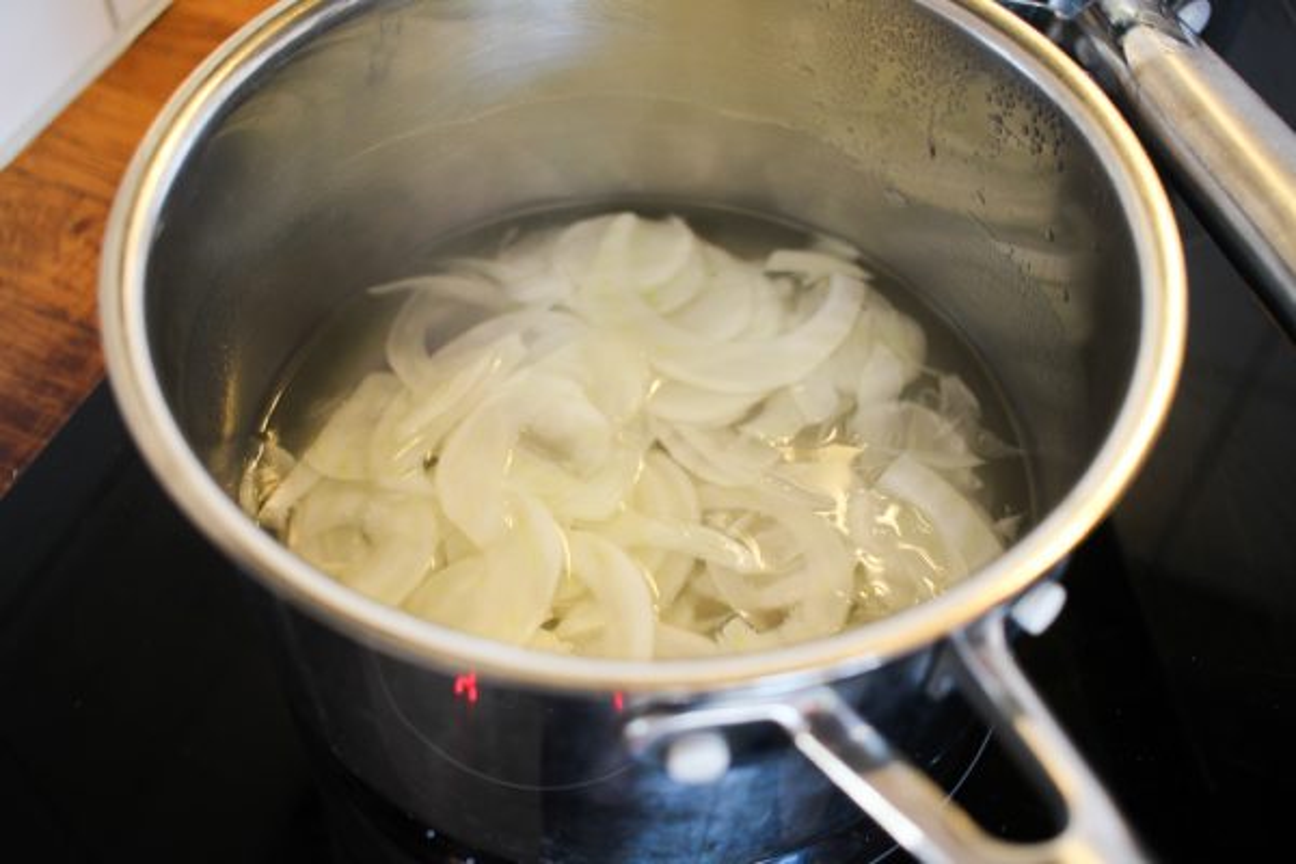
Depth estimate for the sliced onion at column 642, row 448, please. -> Roughly 16.1 inches
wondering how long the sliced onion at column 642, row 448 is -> Roughly 6.1 inches
